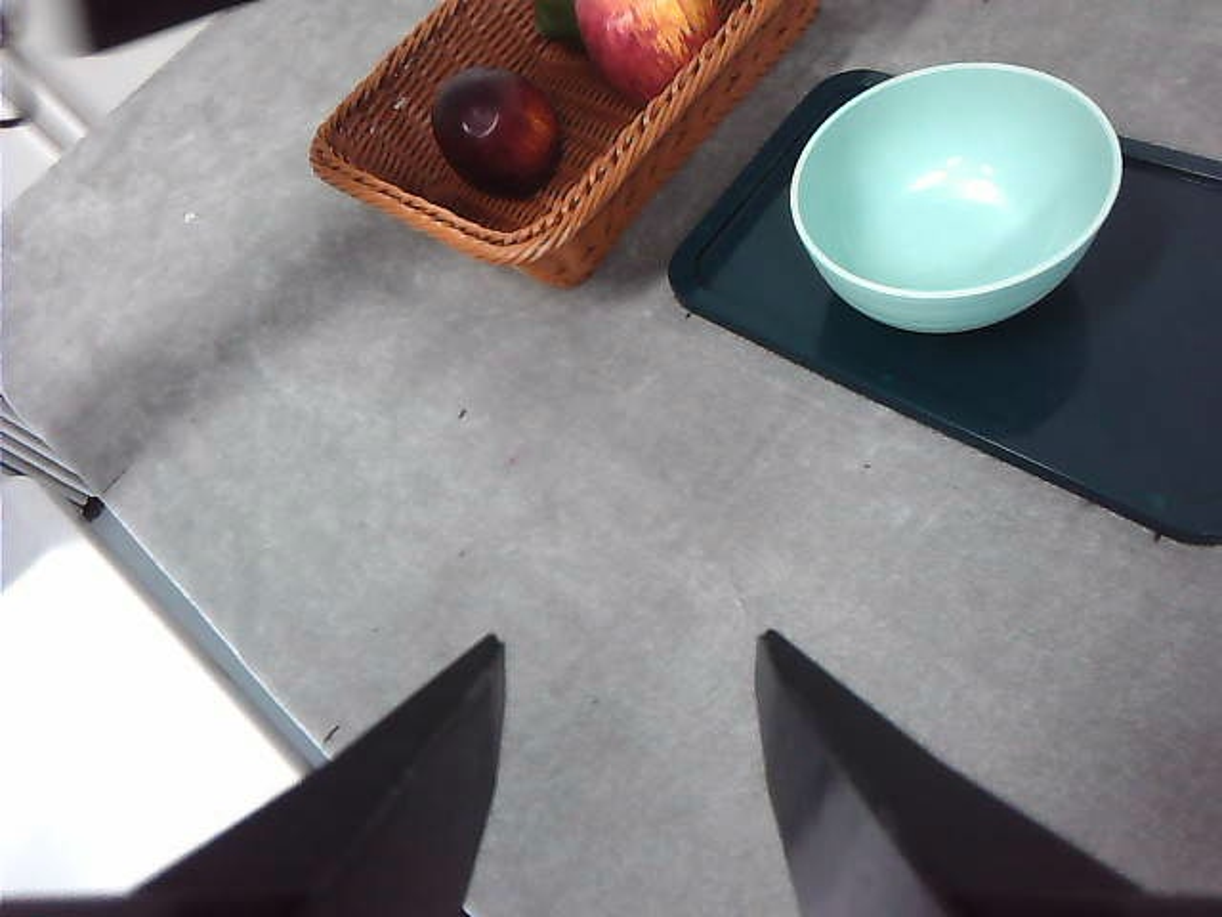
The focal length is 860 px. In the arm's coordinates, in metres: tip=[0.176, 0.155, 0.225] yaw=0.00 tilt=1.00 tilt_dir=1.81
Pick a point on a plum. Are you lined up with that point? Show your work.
Plum: pixel (497, 128)
Where the gripper would land, going straight down: (834, 873)
Gap right in the picture ≈ -0.118 m
Gap up in the picture ≈ 0.343 m
Picture right, in the arm's axes = (cos(yaw), sin(yaw)) = (cos(0.00), sin(0.00)) = (1.000, 0.000)
Picture up, in the arm's axes = (-sin(yaw), cos(yaw)) = (0.000, 1.000)
Move = gap right × picture right + gap up × picture up = -0.118 × (1.000, 0.000) + 0.343 × (0.000, 1.000) = (-0.118, 0.343) m
Target = tip + move = (0.176, 0.155) + (-0.118, 0.343) = (0.058, 0.498) m
Length of the move = √((-0.118)² + 0.343²) = 0.363 m
Lined up (within 0.02 m)? 0.363 ≥ 0.02, so no
